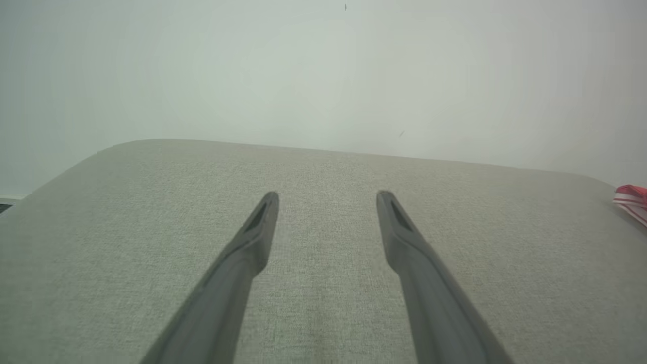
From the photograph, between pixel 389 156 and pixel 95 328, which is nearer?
pixel 95 328

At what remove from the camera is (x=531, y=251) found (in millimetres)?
261

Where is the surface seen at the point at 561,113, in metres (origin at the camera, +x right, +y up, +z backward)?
(0.618, 0.204, -0.607)

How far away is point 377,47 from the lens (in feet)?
1.67

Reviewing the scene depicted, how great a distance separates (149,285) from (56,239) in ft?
0.40

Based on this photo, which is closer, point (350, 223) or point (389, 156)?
point (350, 223)

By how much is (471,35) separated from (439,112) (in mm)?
169

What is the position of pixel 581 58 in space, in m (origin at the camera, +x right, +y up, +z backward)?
(0.611, 0.317, -0.539)

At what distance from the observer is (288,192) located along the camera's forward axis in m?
0.30

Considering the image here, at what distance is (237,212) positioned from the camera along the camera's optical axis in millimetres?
261

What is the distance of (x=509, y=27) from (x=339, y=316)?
0.67 meters

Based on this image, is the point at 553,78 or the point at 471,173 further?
the point at 553,78

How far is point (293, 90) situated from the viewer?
0.55m

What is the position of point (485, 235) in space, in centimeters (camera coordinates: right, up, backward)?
(18.3, -4.9, -27.2)

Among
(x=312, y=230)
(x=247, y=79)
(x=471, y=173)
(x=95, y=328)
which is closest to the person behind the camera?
(x=95, y=328)

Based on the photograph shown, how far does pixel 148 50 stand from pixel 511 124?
860mm

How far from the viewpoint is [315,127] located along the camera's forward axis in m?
0.59

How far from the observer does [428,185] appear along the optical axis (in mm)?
356

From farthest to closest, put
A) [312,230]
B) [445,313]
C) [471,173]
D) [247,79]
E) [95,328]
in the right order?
[247,79] > [471,173] > [312,230] > [95,328] > [445,313]

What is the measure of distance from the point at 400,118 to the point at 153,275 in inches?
22.44

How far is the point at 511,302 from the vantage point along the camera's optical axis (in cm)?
20.7

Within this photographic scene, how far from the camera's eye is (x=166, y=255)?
0.21m

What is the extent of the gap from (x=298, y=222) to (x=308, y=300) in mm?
86
